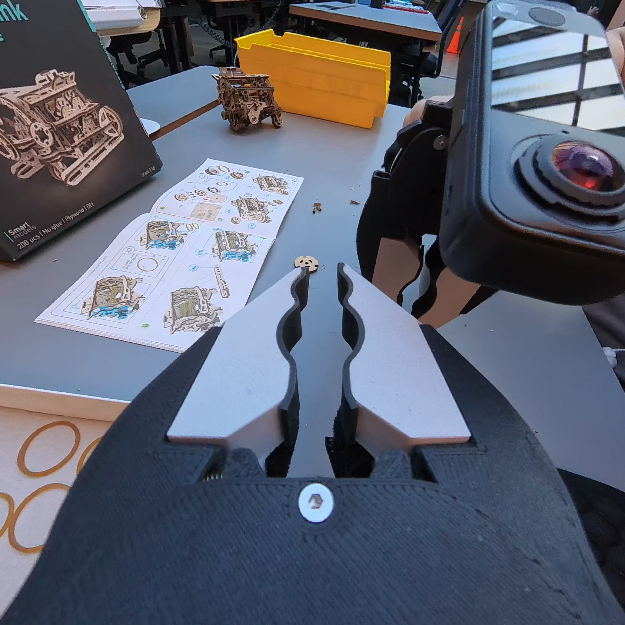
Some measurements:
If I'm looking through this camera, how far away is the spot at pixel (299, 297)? Roughly 0.123 m from the viewpoint.
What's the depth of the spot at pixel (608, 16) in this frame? Around 0.548 m.
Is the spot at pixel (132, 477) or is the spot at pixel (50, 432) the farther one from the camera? The spot at pixel (50, 432) is further away.
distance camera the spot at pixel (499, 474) It's about 0.058 m away.
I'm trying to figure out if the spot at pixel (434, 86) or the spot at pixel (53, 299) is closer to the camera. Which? The spot at pixel (53, 299) is nearer the lens.
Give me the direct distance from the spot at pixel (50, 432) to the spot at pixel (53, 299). It's about 0.114 m.
